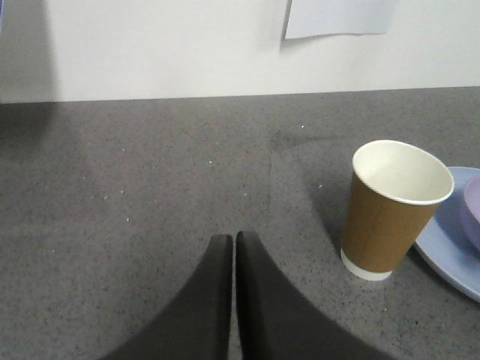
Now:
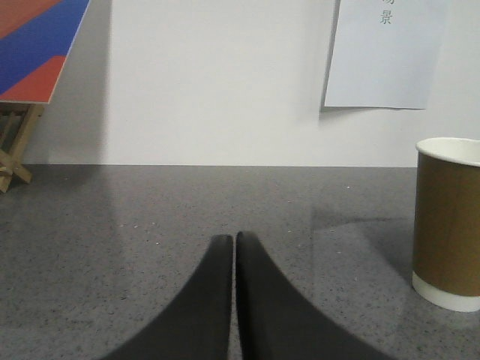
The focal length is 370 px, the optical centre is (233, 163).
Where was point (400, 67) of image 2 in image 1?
out of view
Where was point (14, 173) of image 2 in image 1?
out of view
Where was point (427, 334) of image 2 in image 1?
[342, 306]
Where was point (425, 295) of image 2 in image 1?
[348, 266]
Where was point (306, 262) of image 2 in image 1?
[257, 234]
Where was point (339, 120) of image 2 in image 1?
[300, 48]
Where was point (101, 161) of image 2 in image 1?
[57, 98]
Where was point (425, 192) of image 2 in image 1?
[355, 200]
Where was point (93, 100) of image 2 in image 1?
[34, 35]
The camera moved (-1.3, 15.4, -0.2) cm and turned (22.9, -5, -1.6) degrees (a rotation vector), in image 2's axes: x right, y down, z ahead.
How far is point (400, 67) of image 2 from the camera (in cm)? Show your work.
Match in image 1: out of view, so can't triangulate
Depth by eye ≈ 66.8 cm
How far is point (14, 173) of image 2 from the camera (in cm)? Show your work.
Match in image 1: out of view, so can't triangulate
Depth by eye ≈ 58.2 cm
